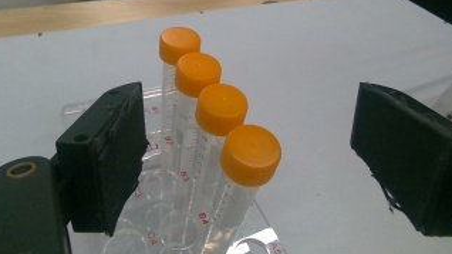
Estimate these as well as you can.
Question: How far away from the viewer does the orange cap at pixel (249, 159) sit?
A: 11 cm
B: 17 cm
Answer: A

Question: From this photo, how wide is the orange cap at pixel (249, 159)? A rough figure will do.
Answer: 2 cm.

